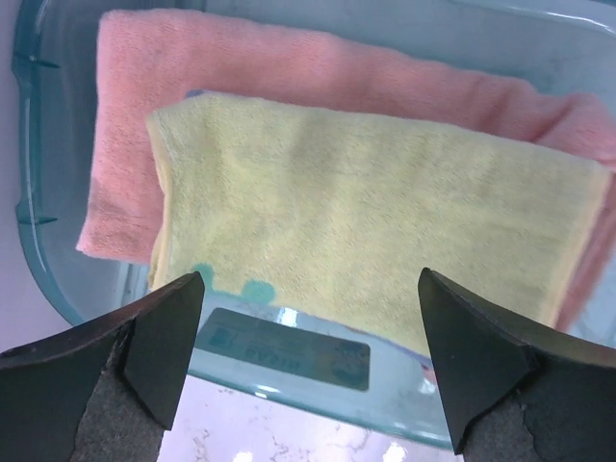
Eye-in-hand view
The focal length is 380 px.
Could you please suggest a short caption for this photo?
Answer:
Folded towels in a plastic tub
Which of the teal plastic tray located at (x=319, y=385) and the folded pale yellow towel located at (x=375, y=220) is closer to the fingertips of the robot arm? Use a full sentence.
Answer:
The hand is nearer to either the teal plastic tray located at (x=319, y=385) or the folded pale yellow towel located at (x=375, y=220), and that one is the folded pale yellow towel.
Would lining up on the folded salmon-pink towel located at (x=289, y=67) mean heading right?
Answer:
No.
Could you estimate how far the folded salmon-pink towel located at (x=289, y=67) is from the camera? Use a full sentence.
Answer:
The folded salmon-pink towel located at (x=289, y=67) lies at roughly 240 mm from the camera.
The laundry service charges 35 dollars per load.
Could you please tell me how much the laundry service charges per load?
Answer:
35 dollars
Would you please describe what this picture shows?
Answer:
Two dark gripper fingers are held over a translucent blue-green plastic container with a pale yellow cloth lying on a pink one, all on a light, marbled surface.
